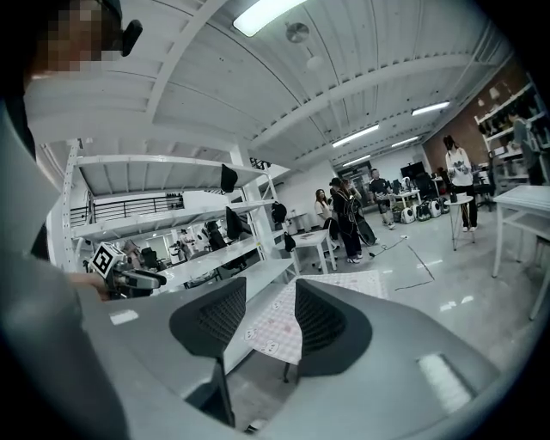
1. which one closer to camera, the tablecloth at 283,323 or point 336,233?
the tablecloth at 283,323
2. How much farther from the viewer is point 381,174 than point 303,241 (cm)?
241 cm
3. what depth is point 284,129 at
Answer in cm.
205 cm
